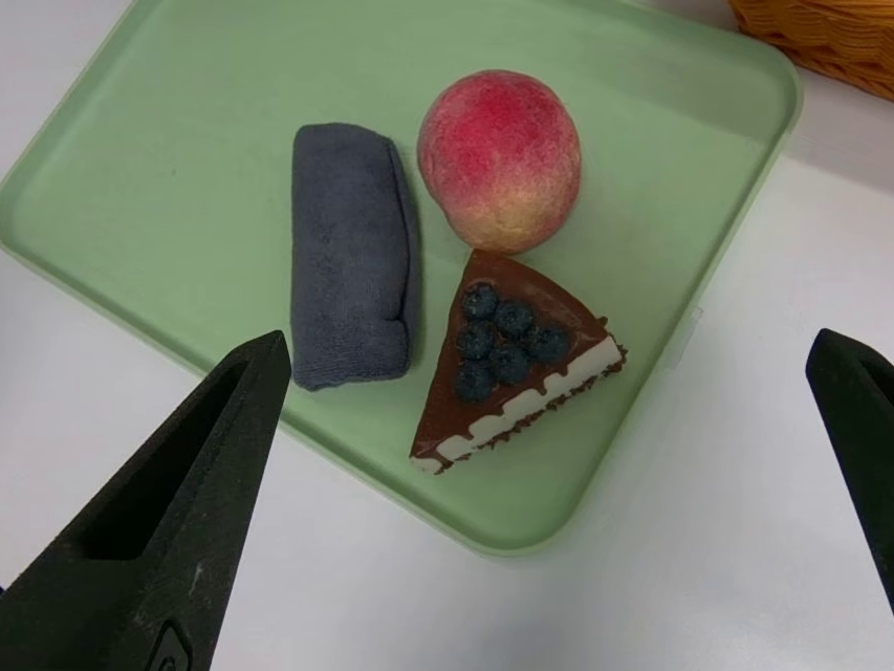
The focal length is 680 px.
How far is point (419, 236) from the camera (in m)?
0.339
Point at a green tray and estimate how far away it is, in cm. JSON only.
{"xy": [144, 195], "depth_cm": 38.1}
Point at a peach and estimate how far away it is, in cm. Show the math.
Location: (498, 139)
Endpoints: (453, 83), (552, 234)
Apparent size = sqrt((552 - 453)^2 + (234 - 83)^2) = 181 px
Physical size ≈ 7.4 cm
Distance from the camera = focal length * physical size / apparent size = 680 * 7.4 / 181 = 27.8 cm
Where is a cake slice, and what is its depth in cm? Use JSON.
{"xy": [530, 349], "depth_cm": 26.1}
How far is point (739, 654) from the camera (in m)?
0.265
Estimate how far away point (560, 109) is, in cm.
28.3
